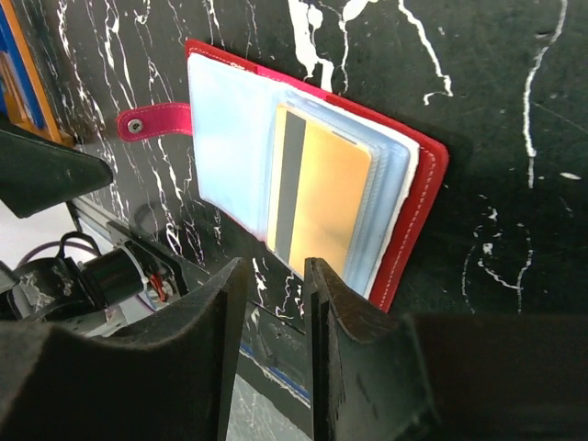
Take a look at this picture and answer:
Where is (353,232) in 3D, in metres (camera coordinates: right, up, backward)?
(0.025, -0.004, -0.157)

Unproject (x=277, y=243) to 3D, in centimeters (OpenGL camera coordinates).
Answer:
(-1.0, -1.1, -20.4)

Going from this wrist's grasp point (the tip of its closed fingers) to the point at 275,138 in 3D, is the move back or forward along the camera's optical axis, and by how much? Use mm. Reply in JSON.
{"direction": "forward", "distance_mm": 23}

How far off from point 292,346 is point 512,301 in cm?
17.2

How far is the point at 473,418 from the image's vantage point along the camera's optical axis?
0.03 m

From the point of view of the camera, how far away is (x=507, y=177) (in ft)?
0.38

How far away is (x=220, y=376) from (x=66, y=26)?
14.93 inches

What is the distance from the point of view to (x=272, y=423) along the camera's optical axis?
0.36 metres

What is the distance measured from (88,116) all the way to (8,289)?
0.19 meters

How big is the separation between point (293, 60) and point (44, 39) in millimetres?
386

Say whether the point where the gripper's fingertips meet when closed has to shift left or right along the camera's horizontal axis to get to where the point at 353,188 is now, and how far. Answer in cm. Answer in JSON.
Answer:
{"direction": "right", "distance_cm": 3.2}

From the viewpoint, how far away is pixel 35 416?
34mm

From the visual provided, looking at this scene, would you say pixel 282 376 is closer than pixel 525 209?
No

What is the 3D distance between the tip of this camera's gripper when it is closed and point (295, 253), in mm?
46

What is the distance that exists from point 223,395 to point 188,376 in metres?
0.04

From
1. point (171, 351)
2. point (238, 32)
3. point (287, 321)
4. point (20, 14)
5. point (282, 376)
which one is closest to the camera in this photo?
point (171, 351)

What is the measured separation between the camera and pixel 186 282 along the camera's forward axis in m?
0.39

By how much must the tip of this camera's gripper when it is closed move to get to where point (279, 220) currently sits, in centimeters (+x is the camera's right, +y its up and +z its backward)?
(0.0, 1.9, -4.5)

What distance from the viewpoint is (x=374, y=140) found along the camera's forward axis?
133 millimetres

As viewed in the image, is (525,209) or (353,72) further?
(353,72)

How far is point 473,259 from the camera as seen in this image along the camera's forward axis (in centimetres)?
13.6

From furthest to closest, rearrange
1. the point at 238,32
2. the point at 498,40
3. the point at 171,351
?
the point at 238,32
the point at 498,40
the point at 171,351

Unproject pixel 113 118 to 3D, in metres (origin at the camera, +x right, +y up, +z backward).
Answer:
(-0.173, 0.100, -0.342)

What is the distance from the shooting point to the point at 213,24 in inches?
7.40

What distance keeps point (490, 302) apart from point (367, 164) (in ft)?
0.23

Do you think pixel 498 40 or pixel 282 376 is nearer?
pixel 498 40

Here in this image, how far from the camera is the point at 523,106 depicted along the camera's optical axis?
10.6 cm
